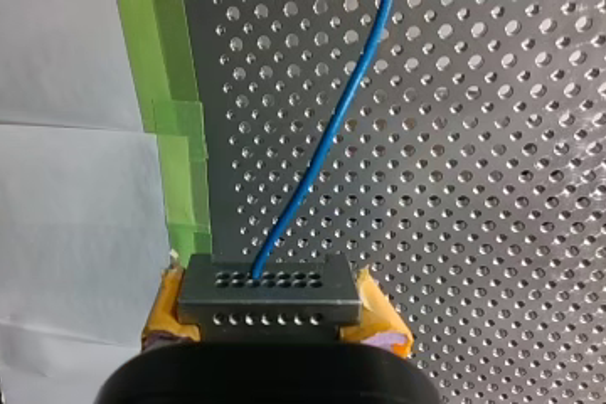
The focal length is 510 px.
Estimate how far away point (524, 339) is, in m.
0.421
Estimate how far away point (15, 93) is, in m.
0.421
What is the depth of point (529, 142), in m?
0.349
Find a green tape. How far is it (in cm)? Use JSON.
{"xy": [155, 32], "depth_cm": 36.8}
